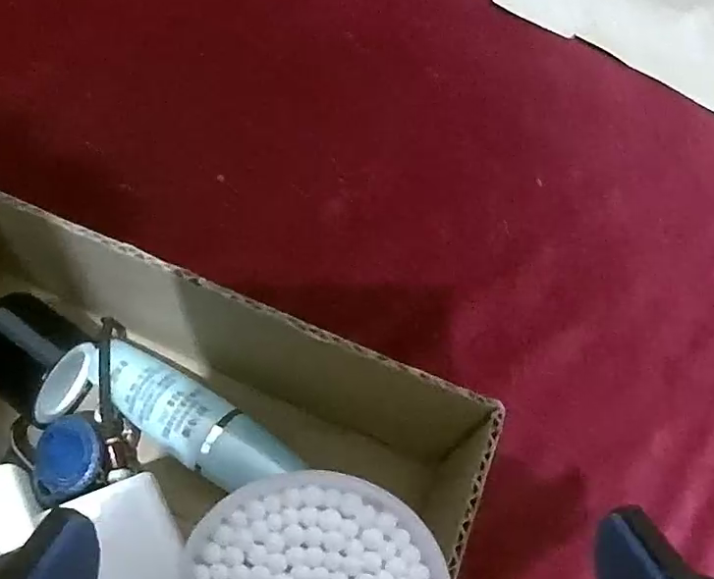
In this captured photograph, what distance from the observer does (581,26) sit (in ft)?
1.085

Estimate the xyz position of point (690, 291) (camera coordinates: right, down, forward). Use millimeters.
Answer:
(160, -1, 258)

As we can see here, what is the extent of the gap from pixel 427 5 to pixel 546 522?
29.1 centimetres

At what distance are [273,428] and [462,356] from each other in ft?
0.257

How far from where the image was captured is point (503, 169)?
27.9 centimetres

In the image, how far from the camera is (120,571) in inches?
6.02

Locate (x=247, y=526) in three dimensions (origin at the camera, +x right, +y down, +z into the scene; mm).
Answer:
(-24, 51, 122)

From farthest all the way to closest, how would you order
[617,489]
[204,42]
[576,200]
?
[204,42], [576,200], [617,489]

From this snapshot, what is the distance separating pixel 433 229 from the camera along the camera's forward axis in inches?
10.22

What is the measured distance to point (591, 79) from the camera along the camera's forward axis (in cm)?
31.7

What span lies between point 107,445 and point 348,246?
0.124 m

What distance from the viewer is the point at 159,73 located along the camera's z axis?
29.2 cm

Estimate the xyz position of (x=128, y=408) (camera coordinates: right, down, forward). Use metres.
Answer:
(-0.077, 0.039, 0.189)

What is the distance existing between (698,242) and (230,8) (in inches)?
11.33

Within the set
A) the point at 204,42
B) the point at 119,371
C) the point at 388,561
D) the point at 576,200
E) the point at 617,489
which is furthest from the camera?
the point at 204,42

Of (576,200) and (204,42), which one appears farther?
(204,42)

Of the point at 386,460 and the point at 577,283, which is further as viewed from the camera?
the point at 577,283

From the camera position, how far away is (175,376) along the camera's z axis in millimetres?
195

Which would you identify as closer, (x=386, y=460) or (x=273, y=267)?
(x=386, y=460)

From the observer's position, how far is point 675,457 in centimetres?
22.1

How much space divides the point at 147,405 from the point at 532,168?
0.205 m

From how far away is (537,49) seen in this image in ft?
1.064

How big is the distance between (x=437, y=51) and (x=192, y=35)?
13.6 cm
